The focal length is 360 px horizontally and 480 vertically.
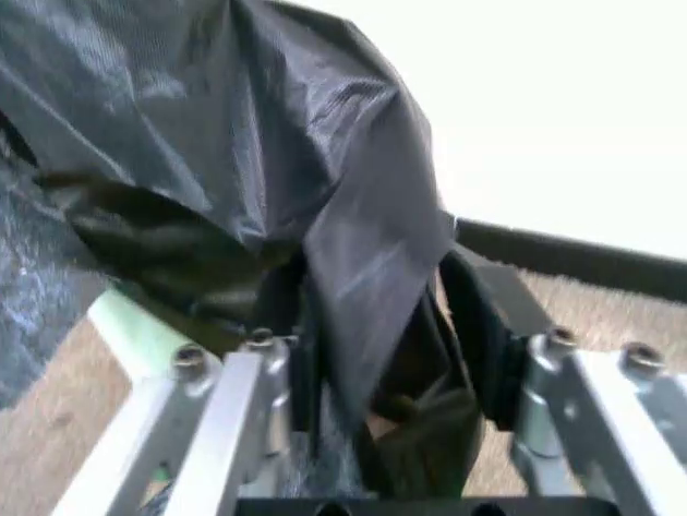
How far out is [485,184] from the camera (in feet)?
1.572

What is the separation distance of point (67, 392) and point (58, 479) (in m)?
0.086

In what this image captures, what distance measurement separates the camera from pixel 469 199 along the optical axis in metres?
0.495

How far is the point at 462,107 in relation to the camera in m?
0.436

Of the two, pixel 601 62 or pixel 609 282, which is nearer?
pixel 601 62

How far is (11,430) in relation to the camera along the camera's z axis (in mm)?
368

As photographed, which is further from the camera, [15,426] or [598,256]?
[598,256]

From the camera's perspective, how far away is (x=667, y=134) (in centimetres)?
40.1

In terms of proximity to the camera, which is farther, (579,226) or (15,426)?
(579,226)

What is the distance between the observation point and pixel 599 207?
459mm

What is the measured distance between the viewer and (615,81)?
38.6 cm

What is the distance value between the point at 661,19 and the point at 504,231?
0.752ft

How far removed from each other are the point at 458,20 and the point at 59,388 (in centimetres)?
55.1

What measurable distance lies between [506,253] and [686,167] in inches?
8.07

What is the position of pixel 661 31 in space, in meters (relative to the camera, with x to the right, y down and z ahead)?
(0.316, -0.169, 0.356)

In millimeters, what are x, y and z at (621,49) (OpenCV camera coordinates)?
(289, -163, 371)

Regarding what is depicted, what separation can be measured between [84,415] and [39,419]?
4.6 centimetres

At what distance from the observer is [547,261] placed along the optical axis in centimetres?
50.5

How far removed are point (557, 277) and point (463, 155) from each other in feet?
0.652

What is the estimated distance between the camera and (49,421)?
37.5cm

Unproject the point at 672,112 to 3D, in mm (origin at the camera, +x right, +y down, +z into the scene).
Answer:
(359, -119, 389)
